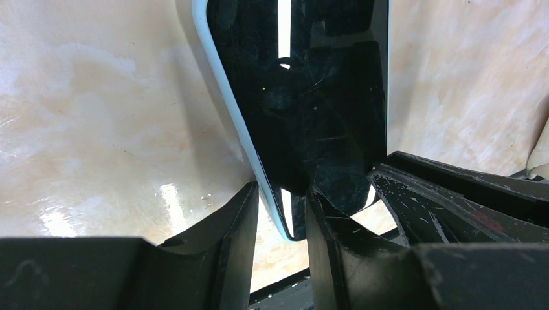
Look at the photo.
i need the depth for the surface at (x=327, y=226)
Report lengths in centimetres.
8.9 cm, roughly.
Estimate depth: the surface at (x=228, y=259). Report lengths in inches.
It's roughly 2.7 in from the lens.
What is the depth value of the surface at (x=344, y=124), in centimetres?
The surface at (x=344, y=124) sits about 13.7 cm away.
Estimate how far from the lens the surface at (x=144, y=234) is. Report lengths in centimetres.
That's 13.7 cm.
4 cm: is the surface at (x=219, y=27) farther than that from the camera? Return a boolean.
True
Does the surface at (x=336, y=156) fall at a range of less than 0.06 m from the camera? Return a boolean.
False
